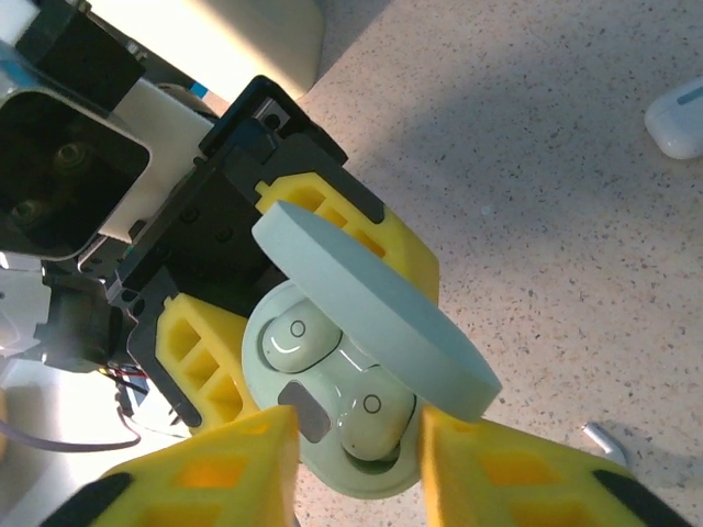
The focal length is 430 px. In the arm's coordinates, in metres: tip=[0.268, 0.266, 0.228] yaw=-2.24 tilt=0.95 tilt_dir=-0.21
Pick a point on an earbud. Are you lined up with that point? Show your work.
Earbud: at (301, 337)
Spot straight below the gripper: (367, 427)
Offset right in the image: about -0.014 m
Offset up in the image: about 0.021 m
Image right, in the arm's axes = (cos(yaw), sin(yaw)) = (cos(-2.24), sin(-2.24)) = (-0.620, -0.784)
Image up, in the arm's axes = (-sin(yaw), cos(yaw)) = (0.784, -0.620)
Move = offset right * image right + offset up * image up = -0.014 * (-0.620, -0.784) + 0.021 * (0.784, -0.620) = (0.025, -0.002) m
New position = tip + move = (0.268, 0.266) + (0.025, -0.002) = (0.293, 0.264) m
Distance to move = sqrt(0.025^2 + (-0.002)^2) = 0.025 m
Lined up (within 0.02 m)? 0.025 >= 0.02, so no
